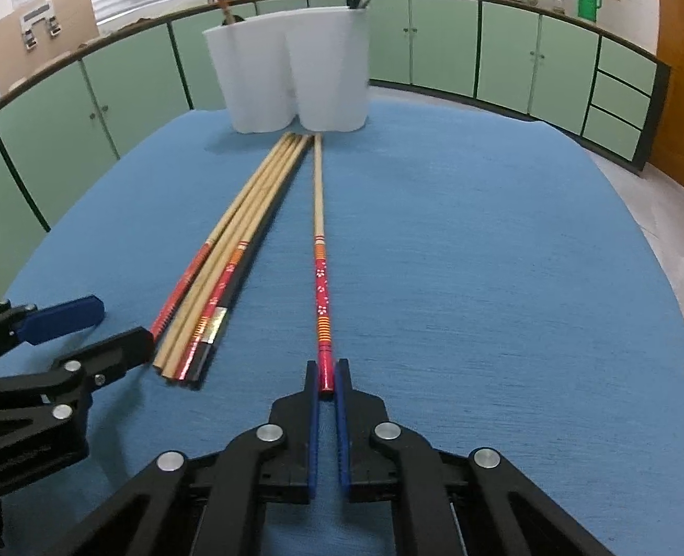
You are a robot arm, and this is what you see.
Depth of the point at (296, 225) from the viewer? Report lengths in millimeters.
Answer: 194 mm
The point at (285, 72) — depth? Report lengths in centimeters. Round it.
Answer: 25 cm
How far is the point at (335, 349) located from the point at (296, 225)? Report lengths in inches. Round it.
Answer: 4 in
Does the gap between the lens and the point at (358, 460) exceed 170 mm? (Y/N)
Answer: N
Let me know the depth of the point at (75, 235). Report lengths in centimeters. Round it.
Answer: 22 cm
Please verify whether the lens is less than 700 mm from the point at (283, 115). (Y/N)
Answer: Y
